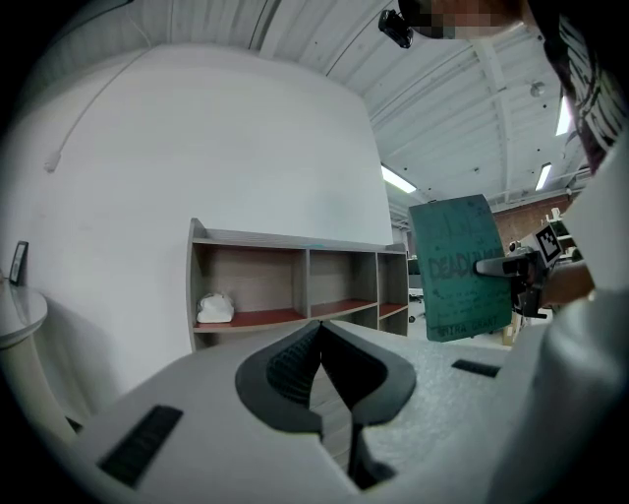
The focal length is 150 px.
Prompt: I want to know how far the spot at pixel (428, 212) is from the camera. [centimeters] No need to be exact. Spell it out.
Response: twenty-three centimetres

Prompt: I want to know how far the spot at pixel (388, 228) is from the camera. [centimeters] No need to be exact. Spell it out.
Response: eighty-seven centimetres

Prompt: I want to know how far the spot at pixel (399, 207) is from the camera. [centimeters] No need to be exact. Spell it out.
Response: three hundred seventy-two centimetres

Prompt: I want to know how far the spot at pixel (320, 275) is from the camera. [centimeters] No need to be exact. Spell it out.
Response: fifty-nine centimetres

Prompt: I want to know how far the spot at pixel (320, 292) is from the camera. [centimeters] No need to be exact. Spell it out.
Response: fifty-eight centimetres

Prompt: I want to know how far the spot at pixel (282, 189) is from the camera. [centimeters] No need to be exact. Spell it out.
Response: fifty-five centimetres

